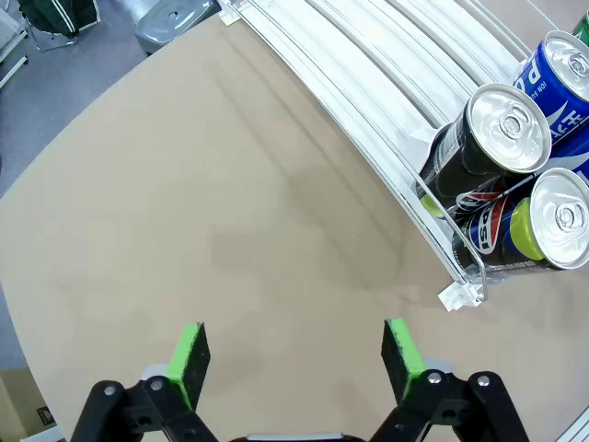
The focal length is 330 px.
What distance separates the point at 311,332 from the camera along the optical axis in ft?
0.829

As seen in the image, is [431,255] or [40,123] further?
[40,123]

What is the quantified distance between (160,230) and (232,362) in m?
0.132

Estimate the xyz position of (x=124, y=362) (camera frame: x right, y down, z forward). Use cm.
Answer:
(-16.3, 13.2, 26.5)

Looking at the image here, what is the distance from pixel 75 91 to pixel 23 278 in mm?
1663

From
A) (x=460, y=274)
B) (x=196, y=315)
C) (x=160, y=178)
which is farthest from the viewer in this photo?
(x=160, y=178)

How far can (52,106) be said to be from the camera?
1457 millimetres

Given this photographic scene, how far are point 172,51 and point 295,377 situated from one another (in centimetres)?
35.6

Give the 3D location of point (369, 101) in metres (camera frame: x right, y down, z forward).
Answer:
(0.065, -0.108, 0.276)

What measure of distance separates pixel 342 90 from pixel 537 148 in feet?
0.605

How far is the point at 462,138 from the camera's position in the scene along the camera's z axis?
0.490ft

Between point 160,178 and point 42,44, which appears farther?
point 42,44

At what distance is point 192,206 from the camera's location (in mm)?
283

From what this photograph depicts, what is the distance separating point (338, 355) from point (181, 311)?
0.137 metres

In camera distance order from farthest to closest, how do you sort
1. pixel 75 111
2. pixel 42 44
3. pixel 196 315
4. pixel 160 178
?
1. pixel 42 44
2. pixel 75 111
3. pixel 160 178
4. pixel 196 315

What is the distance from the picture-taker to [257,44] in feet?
1.009

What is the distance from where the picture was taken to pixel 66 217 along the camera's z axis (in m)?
0.301

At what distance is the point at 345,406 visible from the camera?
0.782ft

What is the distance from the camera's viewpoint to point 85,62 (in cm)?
148.8

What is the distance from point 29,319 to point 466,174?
44.7 centimetres

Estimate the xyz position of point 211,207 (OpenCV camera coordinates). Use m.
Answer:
(-0.074, -0.013, 0.281)

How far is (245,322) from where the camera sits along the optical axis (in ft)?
0.854

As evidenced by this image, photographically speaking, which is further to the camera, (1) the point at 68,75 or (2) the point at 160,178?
(1) the point at 68,75
